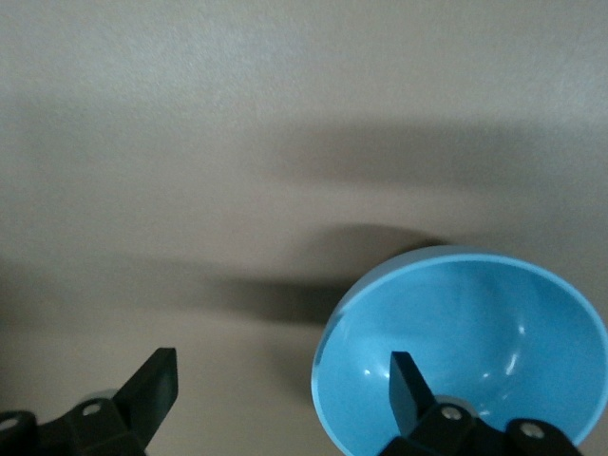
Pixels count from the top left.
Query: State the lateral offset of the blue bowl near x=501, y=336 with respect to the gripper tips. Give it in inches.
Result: right 4.7
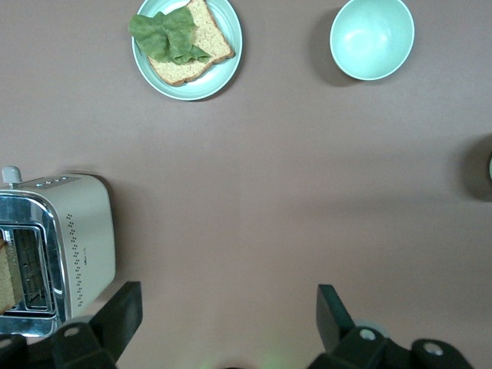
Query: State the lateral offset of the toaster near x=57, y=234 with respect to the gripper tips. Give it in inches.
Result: left 11.2
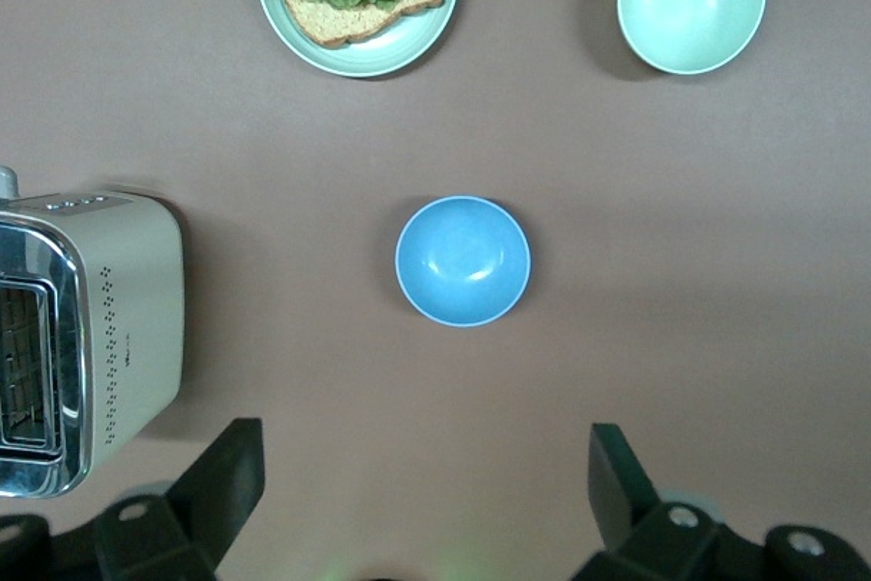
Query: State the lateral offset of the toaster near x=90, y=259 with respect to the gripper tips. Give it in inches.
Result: left 11.7
